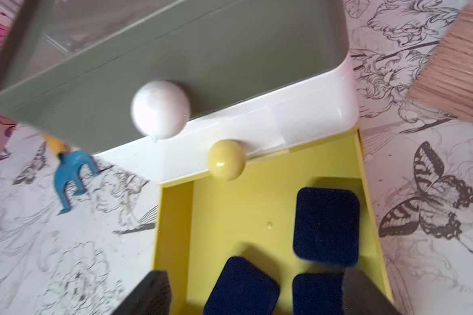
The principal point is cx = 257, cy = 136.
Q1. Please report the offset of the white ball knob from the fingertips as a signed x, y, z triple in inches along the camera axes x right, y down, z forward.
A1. -1.9, -2.4, 1.5

